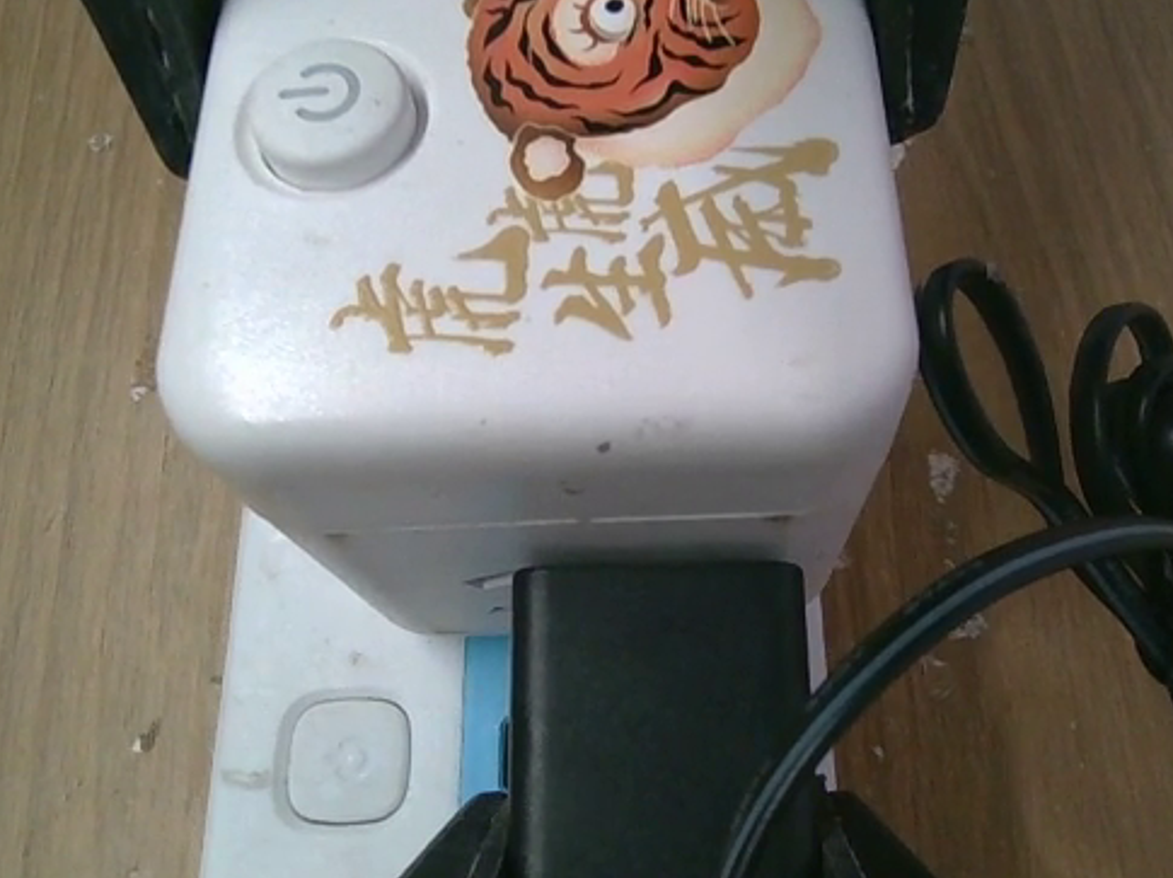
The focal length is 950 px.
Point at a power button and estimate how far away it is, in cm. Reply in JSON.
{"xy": [332, 114], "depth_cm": 7.1}
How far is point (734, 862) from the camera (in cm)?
8.1
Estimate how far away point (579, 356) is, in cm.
6.6
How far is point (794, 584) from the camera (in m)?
0.09
